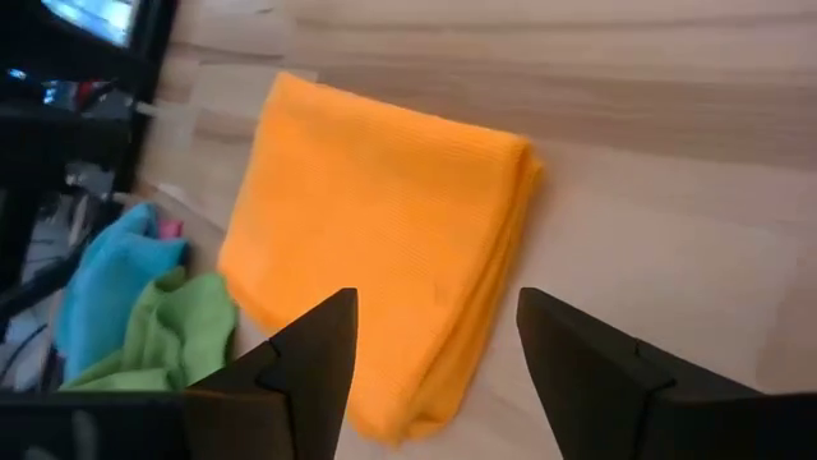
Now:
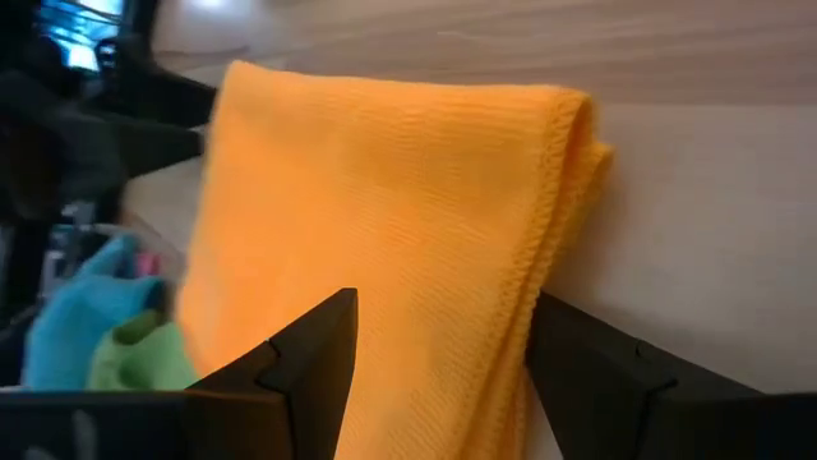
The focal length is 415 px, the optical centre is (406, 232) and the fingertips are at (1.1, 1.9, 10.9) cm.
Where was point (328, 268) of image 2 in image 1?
[349, 240]
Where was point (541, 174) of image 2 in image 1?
[502, 189]
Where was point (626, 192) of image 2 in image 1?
[552, 190]
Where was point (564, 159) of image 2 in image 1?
[516, 180]
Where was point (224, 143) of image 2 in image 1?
[270, 136]
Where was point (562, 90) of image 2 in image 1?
[516, 137]
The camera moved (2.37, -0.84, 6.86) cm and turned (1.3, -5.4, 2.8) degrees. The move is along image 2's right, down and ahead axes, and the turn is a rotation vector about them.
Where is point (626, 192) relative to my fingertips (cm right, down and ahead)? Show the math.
Match in image 1: (552, 190)
Lens distortion: small
Without the rotation = (552, 190) rotated by (-1.3, 5.4, -2.8) degrees = (595, 190)
Shift in x = 595 − 626 = -31 px
Pixels from centre = 595 − 406 = 189 px
Depth = (focal length × move right − pixels from centre × move ahead) ÷ shift = (415 × 2.37 − 189 × 6.86) ÷ (-31) = (983.55 − 1296.54) ÷ (-31) = -312.99 ÷ (-31) = 10.1 cm
Right of the camera = (x − centre x) × depth ÷ focal length = (626 − 406) × 10.1 ÷ 415 = 5.4 cm
Down from the camera = (y − centre y) × depth ÷ focal length = (192 − 232) × 10.1 ÷ 415 = -1.0 cm
From the fingertips = (right, down, depth) − fingertips = (5.4, -1.0, 10.1) − (1.1, 1.9, 10.9) = (4.3, -2.9, -0.8) cm
Between the fingers? no
